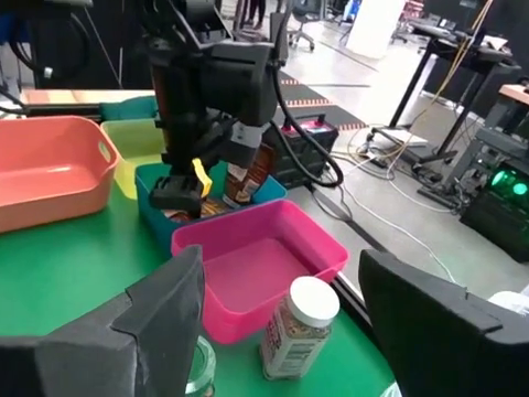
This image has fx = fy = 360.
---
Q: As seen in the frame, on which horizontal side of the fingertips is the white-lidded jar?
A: Right.
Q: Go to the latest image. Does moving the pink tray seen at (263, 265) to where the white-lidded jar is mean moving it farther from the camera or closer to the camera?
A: Closer.
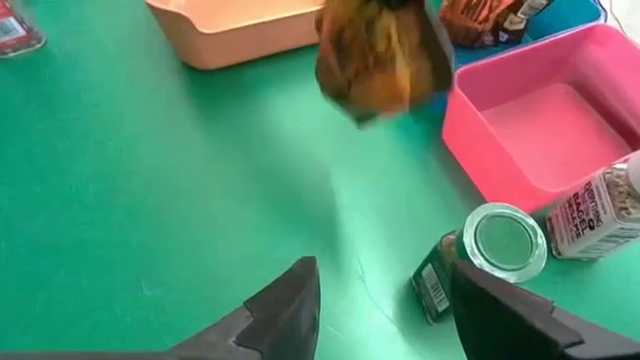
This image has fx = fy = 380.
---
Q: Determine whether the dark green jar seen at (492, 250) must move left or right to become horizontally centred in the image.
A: Left.
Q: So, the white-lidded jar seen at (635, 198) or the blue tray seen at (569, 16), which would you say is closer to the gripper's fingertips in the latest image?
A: The white-lidded jar.
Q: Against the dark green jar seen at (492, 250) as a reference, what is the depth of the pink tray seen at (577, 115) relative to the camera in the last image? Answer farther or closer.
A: Farther.
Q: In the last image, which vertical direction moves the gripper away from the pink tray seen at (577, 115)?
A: Down.
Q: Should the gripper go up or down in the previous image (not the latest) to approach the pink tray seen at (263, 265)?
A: Down.
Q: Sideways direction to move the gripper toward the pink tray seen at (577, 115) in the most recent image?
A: Right.
